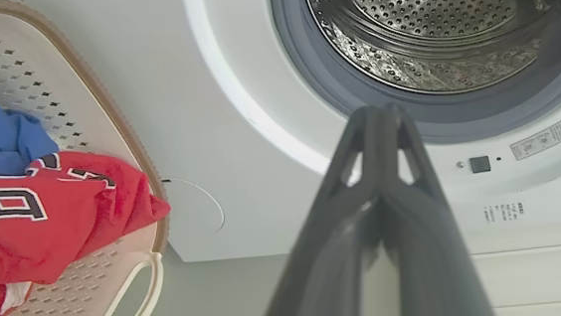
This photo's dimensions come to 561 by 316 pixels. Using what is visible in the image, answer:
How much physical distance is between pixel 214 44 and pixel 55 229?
22.4 centimetres

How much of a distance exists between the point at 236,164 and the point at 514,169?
33.7 centimetres

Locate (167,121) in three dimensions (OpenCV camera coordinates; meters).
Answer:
(-0.130, -0.045, 0.621)

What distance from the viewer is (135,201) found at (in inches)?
22.47

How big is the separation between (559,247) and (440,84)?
52.17 inches

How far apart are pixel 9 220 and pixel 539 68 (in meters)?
0.512

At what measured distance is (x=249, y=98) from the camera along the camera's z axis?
57.7cm

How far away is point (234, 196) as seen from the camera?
0.677 metres

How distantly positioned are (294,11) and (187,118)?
0.191 m

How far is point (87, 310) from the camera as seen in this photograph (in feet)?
1.802

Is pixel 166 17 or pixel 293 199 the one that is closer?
pixel 166 17

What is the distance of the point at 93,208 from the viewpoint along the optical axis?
1.678 feet

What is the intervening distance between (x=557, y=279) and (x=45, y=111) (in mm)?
1591

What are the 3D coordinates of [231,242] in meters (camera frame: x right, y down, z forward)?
(-0.065, 0.117, 0.745)

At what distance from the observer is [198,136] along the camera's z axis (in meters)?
0.623

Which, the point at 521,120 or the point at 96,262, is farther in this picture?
the point at 96,262

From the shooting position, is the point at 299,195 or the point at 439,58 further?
the point at 299,195

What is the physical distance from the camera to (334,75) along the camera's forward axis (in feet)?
1.767

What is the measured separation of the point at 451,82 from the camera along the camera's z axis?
0.522m

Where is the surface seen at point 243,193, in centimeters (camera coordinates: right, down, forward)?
(-4.5, 4.3, 66.7)

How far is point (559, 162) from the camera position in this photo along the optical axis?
20.17 inches
